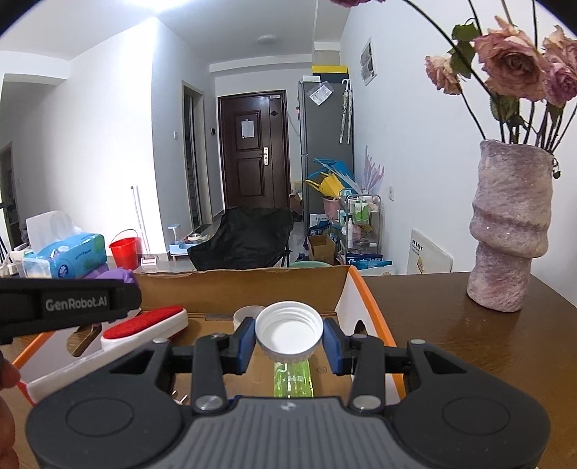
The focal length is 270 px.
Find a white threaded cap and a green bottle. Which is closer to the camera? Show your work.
White threaded cap: pixel (288, 330), depth ≈ 14.4 cm
Green bottle: pixel (293, 380), depth ≈ 20.6 cm
Depths: 14.4 < 20.6
Closer: white threaded cap
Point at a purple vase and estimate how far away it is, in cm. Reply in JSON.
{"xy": [511, 230], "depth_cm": 25.9}
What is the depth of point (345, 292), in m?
0.316
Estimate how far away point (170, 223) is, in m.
2.715
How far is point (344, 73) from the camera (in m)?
2.374
